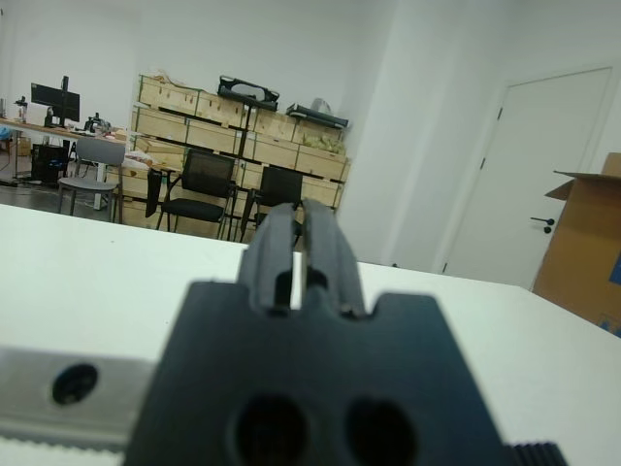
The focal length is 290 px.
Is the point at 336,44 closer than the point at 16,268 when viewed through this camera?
No

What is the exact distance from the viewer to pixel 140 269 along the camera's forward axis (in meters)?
0.44

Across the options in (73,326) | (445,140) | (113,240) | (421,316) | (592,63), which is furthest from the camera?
(445,140)

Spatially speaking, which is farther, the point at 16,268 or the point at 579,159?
the point at 579,159

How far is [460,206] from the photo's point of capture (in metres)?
2.79

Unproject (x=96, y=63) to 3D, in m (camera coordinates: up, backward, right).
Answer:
(2.132, -3.506, -2.486)

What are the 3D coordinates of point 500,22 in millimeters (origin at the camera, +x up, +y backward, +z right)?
(1899, -2490, 1826)

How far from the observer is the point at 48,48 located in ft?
11.02

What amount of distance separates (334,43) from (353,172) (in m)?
1.45

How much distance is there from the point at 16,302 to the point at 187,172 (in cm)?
248.1

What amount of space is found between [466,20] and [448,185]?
4.751 ft

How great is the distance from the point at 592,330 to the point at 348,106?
9.371 feet

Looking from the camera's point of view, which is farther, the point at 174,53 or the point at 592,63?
the point at 174,53

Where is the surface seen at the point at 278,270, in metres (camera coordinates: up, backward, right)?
(-0.010, -0.079, -0.005)

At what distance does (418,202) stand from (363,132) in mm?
883

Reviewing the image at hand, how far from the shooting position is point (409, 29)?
7.971 ft

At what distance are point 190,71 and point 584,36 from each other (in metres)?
3.24

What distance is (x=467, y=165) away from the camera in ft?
9.04

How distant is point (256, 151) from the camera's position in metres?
2.87

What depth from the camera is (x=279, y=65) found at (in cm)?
297.4

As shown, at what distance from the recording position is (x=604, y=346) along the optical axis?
55.1 cm

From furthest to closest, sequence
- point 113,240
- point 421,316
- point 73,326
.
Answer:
point 113,240 > point 73,326 > point 421,316

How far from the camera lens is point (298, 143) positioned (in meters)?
2.87
